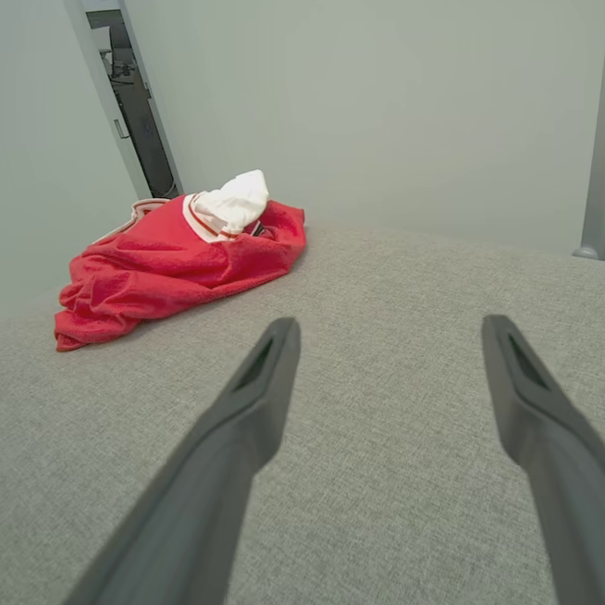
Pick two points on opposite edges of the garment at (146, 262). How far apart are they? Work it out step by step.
True size ≈ 23.7 cm
Edge pixels: (60, 295), (293, 208)
Size in the image = √((293 - 60)² + (295 - 208)²) = 249 px
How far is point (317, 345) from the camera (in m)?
0.316
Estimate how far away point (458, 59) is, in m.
0.662
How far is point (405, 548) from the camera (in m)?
0.193
